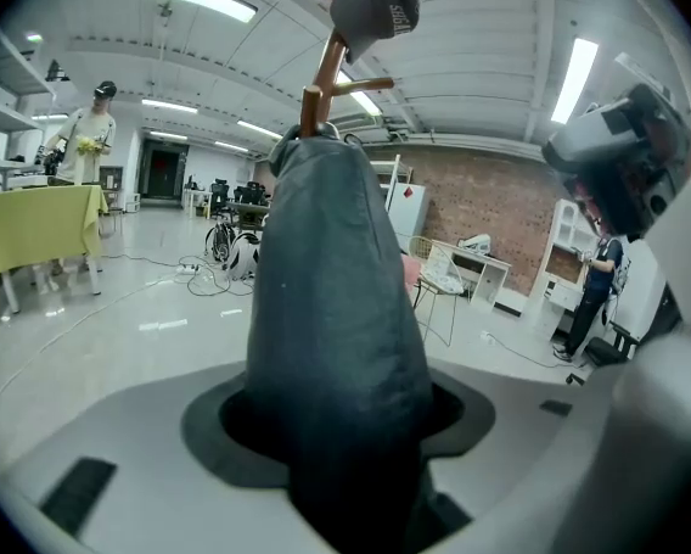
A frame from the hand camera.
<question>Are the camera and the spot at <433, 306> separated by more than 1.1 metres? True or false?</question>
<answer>true</answer>
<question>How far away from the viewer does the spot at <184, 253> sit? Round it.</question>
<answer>1.7 metres</answer>
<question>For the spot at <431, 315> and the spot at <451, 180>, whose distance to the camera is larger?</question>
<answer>the spot at <451, 180></answer>
